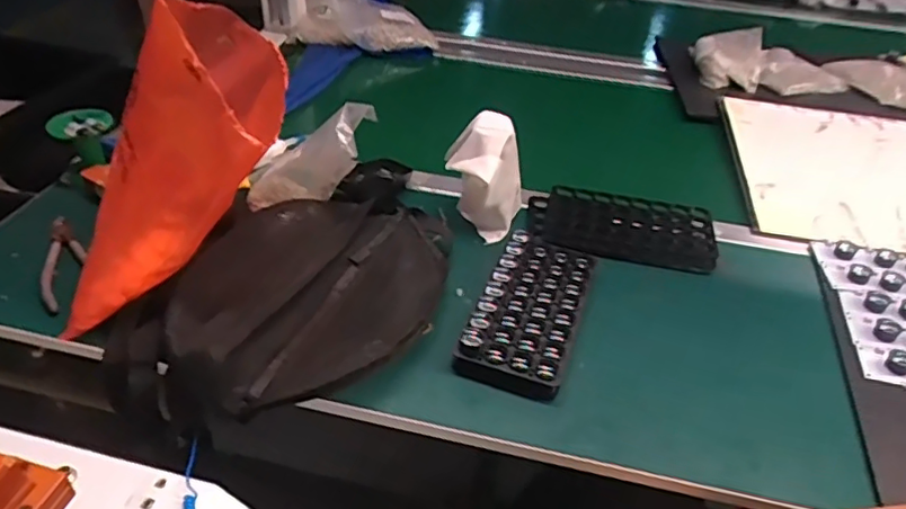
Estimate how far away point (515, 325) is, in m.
0.62
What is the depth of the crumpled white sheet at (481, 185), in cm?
73.1
